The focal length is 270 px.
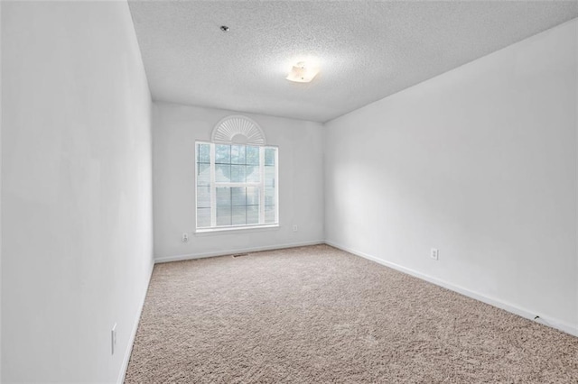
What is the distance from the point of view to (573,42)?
6.63ft

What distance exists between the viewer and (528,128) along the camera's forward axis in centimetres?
226

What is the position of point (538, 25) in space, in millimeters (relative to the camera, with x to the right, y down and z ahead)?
(1927, -1286, 2104)

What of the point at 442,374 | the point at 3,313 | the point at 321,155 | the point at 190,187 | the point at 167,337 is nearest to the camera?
the point at 3,313

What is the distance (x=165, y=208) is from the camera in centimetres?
400

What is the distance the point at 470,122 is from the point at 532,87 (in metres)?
0.53

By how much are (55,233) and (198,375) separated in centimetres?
129

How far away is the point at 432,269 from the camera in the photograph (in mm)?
3107

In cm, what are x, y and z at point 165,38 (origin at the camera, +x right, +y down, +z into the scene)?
(-103, -129, 228)

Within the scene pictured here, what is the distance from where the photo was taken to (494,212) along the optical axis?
2.51m

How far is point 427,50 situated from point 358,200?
2.28 meters

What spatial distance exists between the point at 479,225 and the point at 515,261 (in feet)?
1.33

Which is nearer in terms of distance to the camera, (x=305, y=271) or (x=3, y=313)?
(x=3, y=313)

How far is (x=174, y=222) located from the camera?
159 inches

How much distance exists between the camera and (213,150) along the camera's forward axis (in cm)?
439

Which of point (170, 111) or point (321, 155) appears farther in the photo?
point (321, 155)

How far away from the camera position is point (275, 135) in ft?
15.5

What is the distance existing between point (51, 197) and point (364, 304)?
2.48 metres

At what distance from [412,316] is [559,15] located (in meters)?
2.54

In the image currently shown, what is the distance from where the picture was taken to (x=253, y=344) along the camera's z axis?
190 centimetres

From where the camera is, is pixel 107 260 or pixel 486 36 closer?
pixel 107 260

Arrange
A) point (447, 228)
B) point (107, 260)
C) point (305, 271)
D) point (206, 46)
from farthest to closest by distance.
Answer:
point (305, 271) > point (447, 228) > point (206, 46) > point (107, 260)

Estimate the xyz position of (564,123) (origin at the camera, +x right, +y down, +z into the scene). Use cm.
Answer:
(208, -51, 206)
